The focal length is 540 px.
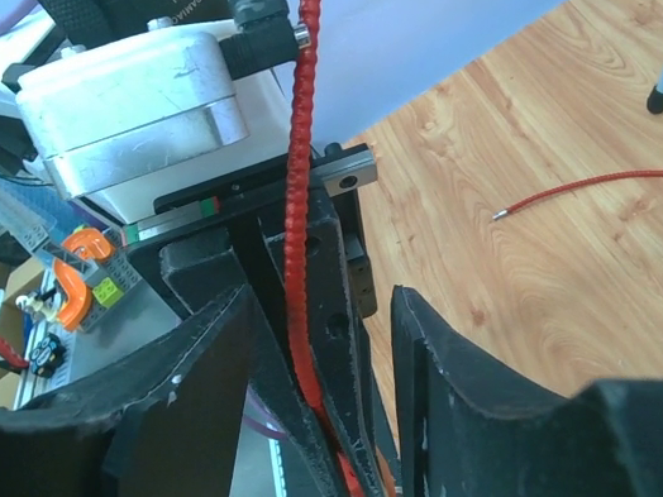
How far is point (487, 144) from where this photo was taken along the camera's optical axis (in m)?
0.615

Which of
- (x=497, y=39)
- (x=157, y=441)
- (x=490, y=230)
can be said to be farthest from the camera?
(x=497, y=39)

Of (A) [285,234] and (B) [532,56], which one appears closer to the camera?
(A) [285,234]

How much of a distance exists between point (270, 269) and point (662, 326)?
1.243ft

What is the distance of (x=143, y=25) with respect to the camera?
17.2cm

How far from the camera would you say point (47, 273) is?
1.011 metres

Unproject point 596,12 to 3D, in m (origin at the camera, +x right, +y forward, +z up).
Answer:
(0.317, 0.634, 0.283)

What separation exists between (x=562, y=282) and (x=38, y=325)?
853mm

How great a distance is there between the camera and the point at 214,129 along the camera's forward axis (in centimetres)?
11.1

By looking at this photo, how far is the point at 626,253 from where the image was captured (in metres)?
0.463

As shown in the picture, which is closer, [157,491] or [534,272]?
[157,491]

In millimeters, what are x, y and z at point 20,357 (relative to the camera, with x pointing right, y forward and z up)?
(-502, 882, -175)

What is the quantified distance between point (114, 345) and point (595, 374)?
636mm

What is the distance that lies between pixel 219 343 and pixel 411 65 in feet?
2.317

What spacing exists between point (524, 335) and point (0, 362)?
32.12 inches

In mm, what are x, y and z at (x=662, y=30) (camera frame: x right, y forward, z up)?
(354, 565, 233)

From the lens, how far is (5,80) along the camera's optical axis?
0.278 m

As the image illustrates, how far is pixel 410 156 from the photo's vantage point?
674mm

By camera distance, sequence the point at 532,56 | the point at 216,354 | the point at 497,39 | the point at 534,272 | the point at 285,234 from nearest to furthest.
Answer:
the point at 216,354, the point at 285,234, the point at 534,272, the point at 532,56, the point at 497,39

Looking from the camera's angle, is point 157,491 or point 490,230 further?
point 490,230

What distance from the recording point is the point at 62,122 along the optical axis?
10.9 cm

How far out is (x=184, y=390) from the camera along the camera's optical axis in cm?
8.6
